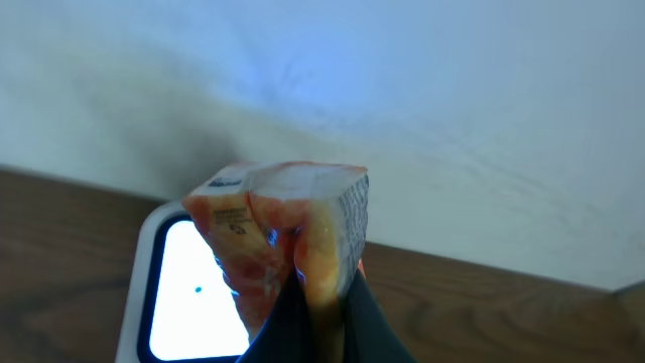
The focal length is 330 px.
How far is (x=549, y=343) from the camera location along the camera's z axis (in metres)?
0.441

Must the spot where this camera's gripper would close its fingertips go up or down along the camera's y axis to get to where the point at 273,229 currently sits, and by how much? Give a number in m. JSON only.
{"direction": "up", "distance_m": 0.022}

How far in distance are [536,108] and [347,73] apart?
0.156 meters

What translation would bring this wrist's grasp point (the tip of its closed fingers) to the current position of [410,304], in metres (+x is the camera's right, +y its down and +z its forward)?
(0.101, 0.102, 0.266)

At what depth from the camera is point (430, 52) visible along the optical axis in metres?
0.197

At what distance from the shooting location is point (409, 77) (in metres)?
0.207

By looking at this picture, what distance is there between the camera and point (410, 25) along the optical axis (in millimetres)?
183

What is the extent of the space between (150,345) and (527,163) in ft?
1.058

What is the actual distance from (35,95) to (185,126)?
3.10 inches

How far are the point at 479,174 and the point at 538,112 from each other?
73 millimetres

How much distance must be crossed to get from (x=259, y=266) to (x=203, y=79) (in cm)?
13.4

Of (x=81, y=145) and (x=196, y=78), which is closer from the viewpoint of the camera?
(x=196, y=78)

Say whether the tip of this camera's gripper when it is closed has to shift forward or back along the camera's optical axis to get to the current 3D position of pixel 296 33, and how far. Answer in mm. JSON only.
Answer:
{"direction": "forward", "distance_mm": 83}

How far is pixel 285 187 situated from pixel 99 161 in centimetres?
19.9

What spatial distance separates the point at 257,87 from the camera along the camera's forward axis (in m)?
0.199

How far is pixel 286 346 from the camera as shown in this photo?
0.193ft

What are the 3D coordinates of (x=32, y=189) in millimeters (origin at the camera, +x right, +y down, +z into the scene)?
(-214, 7, 242)

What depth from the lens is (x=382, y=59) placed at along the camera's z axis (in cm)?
19.6

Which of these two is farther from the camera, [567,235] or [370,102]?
[567,235]

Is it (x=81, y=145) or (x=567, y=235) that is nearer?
(x=81, y=145)

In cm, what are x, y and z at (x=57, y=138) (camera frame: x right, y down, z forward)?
(-16.7, -2.6, 20.7)

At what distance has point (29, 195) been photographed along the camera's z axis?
238mm

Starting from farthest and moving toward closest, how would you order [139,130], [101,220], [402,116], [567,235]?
[567,235] > [101,220] > [402,116] > [139,130]

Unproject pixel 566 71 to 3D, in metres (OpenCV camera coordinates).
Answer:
(0.170, -0.075, 0.222)

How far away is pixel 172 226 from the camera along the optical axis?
0.620 feet

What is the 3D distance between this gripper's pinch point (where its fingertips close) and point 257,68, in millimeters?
142

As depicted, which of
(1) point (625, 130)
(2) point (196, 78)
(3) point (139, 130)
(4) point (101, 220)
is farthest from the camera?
(1) point (625, 130)
